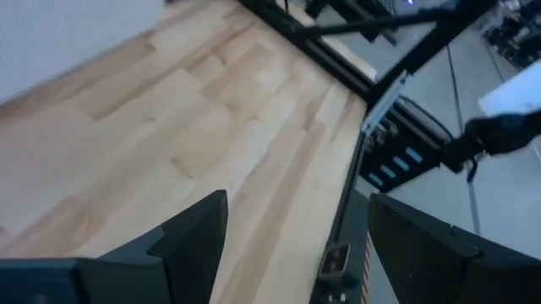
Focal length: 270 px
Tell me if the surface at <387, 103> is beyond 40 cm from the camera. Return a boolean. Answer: True
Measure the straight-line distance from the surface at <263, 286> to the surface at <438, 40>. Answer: 49.9 cm
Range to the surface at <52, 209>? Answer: 24.4 cm
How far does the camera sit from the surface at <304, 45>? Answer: 61.2 cm
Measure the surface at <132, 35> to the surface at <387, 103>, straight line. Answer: 48.3 cm
